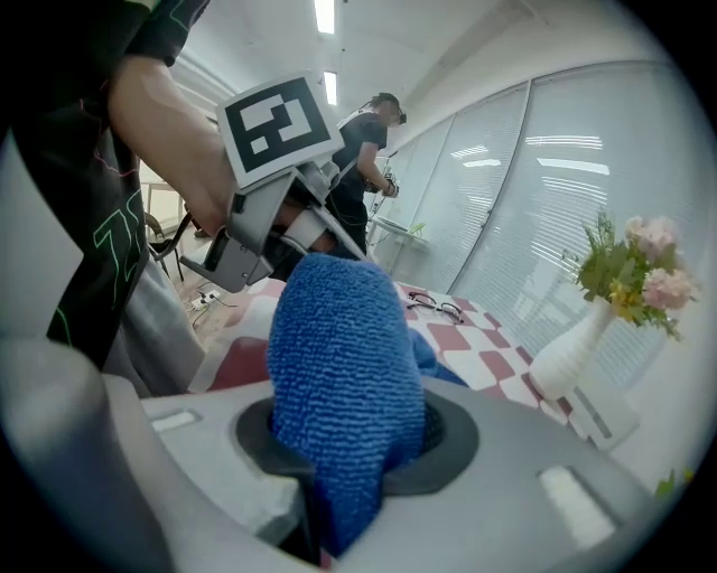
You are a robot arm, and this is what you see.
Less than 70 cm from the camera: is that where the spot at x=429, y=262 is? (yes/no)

No.

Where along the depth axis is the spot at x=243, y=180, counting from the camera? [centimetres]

The camera is 7.0 cm from the spot at x=243, y=180.

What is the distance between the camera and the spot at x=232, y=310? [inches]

The spot at x=232, y=310 sits about 6.7 in away.

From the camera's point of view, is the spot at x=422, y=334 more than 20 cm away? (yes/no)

Yes.

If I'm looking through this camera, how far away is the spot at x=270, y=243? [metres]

Maybe 0.123 m.

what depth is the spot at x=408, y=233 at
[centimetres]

About 151.1 cm.

